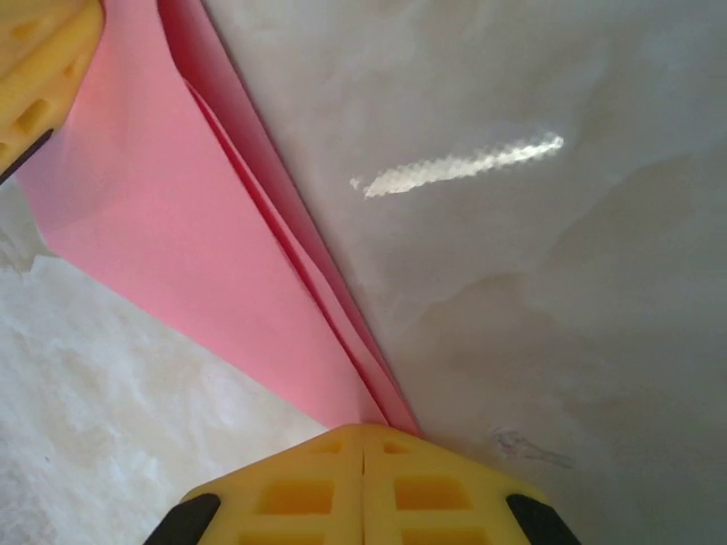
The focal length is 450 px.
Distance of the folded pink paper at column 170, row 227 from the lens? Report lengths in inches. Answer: about 4.0 inches
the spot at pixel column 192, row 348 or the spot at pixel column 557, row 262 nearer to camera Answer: the spot at pixel column 557, row 262
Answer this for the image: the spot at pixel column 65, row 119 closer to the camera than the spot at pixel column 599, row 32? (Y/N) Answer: N
